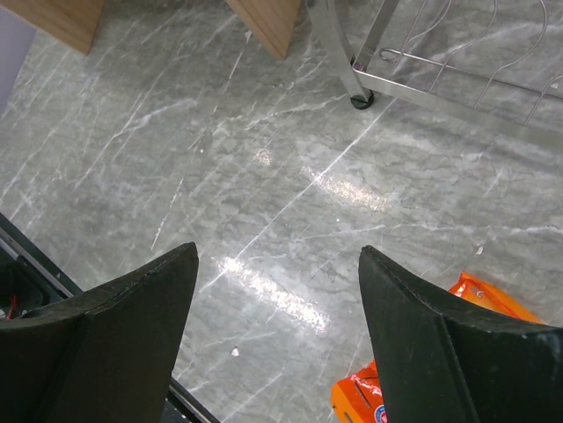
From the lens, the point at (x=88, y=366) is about 2.8 inches away.
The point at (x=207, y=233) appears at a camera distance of 16.4 inches.
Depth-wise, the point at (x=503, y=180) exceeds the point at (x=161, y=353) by 7.3 inches.
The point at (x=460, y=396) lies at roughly 2.5 inches from the camera.
